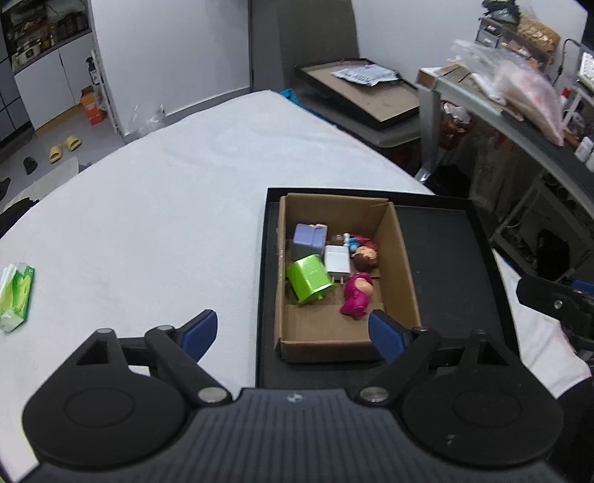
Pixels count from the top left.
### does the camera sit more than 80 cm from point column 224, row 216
No

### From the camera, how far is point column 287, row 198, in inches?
14.0 in

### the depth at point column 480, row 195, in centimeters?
68.1 cm

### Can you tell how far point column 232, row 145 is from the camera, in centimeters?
57.4 cm

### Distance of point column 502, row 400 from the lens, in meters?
0.046 m

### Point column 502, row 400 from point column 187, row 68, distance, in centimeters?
173.4 cm

